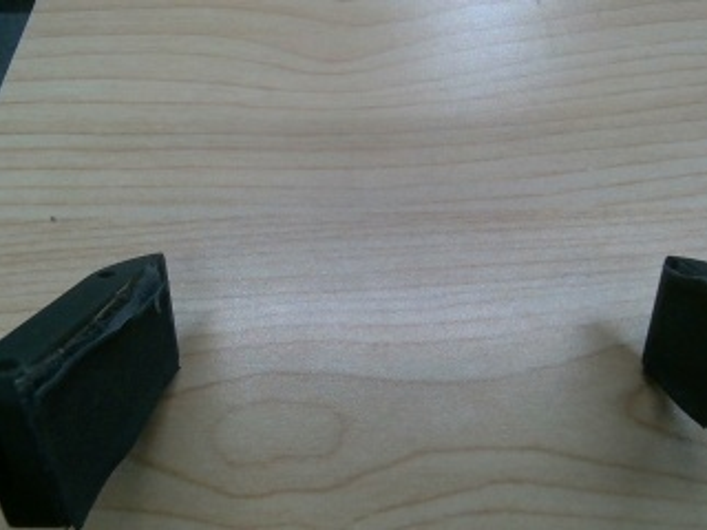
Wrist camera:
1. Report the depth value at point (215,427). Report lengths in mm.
About 94 mm from the camera.
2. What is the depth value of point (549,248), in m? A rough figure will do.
It's roughly 0.11 m from the lens.
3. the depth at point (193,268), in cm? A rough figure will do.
Depth: 11 cm.
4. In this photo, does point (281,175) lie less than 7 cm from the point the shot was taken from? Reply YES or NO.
NO.
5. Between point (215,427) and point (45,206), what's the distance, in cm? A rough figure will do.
I'd say 7 cm.
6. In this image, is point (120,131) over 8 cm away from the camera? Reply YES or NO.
YES.
